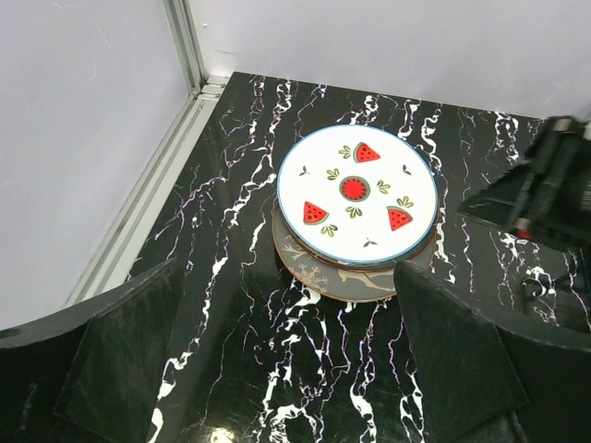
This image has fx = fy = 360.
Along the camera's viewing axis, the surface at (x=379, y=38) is 58.4 centimetres out.
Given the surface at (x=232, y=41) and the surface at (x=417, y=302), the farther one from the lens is the surface at (x=232, y=41).
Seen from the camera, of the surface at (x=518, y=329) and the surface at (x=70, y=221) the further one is the surface at (x=70, y=221).
